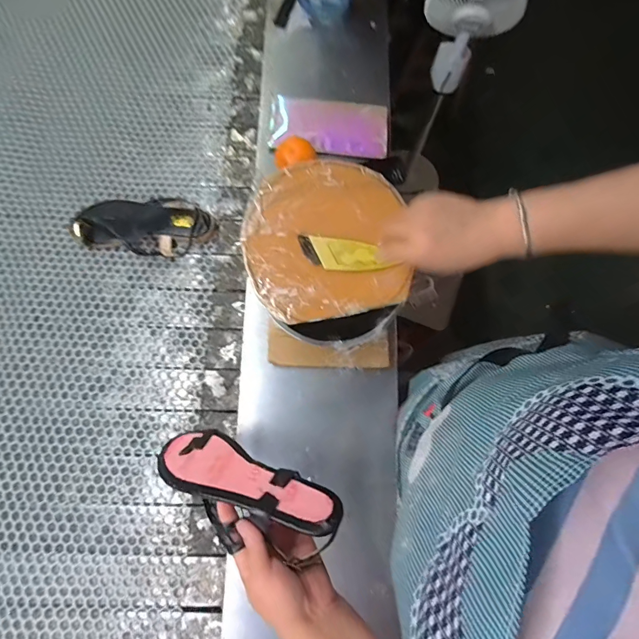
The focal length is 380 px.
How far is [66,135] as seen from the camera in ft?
2.31

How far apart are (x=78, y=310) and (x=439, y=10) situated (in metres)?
1.01

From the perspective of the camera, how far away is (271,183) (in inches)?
21.57

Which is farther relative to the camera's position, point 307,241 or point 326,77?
point 326,77

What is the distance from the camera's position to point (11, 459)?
55.7 cm

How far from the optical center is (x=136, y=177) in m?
0.69

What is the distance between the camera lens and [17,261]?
2.104 ft

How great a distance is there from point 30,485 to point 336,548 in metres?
0.45

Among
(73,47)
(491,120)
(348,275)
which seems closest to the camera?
(348,275)

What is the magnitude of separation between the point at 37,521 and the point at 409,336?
929 millimetres

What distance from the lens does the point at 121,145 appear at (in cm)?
70.2

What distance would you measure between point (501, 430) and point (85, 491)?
0.57 m

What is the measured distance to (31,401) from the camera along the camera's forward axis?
0.58 metres

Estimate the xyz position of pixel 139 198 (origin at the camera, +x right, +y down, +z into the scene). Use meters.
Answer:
(-0.320, -0.214, 0.677)

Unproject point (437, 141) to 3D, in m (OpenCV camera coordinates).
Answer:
(0.511, -0.769, 1.652)

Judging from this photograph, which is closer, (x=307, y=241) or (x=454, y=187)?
(x=307, y=241)

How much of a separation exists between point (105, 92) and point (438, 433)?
0.84 metres

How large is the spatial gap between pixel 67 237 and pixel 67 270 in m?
0.06

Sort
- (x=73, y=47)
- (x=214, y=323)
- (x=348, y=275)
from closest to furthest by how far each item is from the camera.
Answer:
(x=348, y=275), (x=214, y=323), (x=73, y=47)

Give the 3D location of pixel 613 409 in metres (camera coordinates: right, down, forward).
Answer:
(0.142, 0.044, 0.185)

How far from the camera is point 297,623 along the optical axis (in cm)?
33.6

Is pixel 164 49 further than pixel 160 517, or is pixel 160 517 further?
pixel 164 49

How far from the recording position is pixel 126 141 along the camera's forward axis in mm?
705
